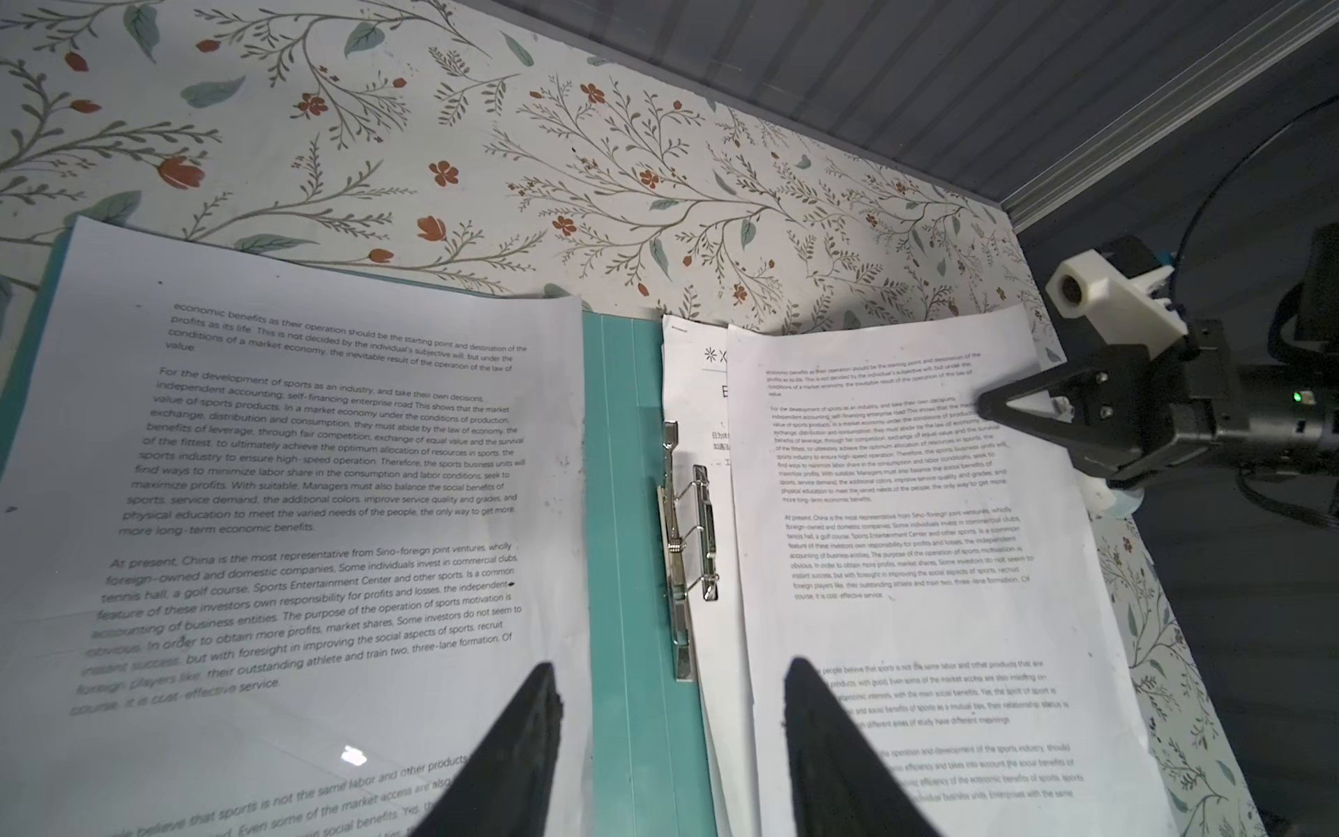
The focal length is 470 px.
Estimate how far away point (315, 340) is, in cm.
22.3
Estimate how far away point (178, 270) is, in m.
0.208
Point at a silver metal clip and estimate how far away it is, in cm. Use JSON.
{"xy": [671, 538], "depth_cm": 26.5}
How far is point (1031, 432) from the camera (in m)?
0.294
